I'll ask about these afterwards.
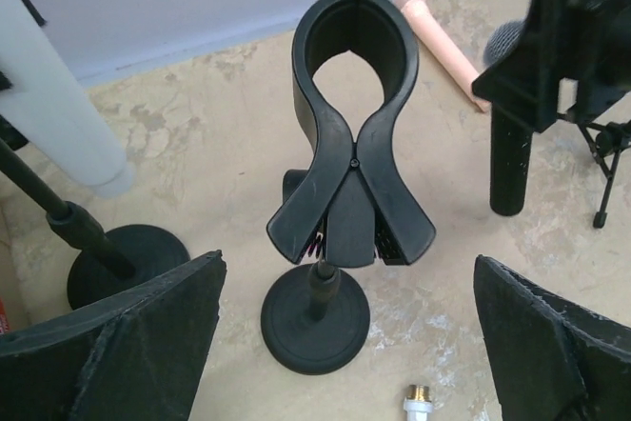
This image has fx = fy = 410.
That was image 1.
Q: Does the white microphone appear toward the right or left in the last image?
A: left
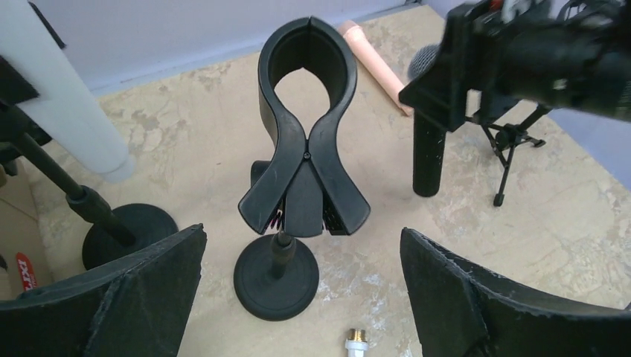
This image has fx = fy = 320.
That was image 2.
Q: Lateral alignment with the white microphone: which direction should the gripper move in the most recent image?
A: left
